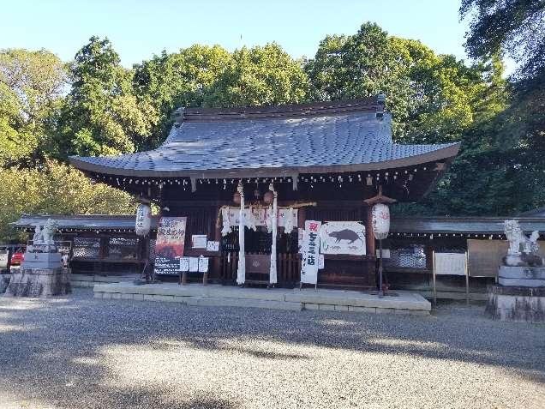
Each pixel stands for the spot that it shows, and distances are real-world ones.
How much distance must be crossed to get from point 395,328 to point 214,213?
607 centimetres

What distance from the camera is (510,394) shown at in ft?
12.9

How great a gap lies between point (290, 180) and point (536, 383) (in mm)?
6786

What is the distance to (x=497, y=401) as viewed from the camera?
376 centimetres

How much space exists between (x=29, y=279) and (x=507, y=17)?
19.3m

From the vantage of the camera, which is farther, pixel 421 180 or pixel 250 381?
pixel 421 180

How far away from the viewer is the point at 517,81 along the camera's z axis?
1627cm

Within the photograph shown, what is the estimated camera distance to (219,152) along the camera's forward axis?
40.0 feet

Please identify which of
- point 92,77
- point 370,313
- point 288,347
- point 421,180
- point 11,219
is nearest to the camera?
point 288,347

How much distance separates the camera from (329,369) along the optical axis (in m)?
4.68

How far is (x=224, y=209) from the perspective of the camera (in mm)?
10992

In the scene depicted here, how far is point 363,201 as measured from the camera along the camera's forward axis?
10047 millimetres

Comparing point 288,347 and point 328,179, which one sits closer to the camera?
point 288,347

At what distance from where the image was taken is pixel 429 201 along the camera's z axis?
2072cm

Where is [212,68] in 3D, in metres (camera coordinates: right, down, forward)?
(-5.16, -11.82, 33.26)

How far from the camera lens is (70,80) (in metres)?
30.1

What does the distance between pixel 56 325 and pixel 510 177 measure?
779 inches

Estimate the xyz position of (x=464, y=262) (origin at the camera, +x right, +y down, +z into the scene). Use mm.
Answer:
(5062, 1540, 10131)

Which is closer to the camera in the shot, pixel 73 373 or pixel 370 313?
pixel 73 373

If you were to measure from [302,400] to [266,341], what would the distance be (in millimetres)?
2320

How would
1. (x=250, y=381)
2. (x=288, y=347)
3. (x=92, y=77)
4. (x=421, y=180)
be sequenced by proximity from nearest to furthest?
(x=250, y=381) < (x=288, y=347) < (x=421, y=180) < (x=92, y=77)

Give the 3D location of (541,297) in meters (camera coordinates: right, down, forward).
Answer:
(5.45, 1.88, 7.78)

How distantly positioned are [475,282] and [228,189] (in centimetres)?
747
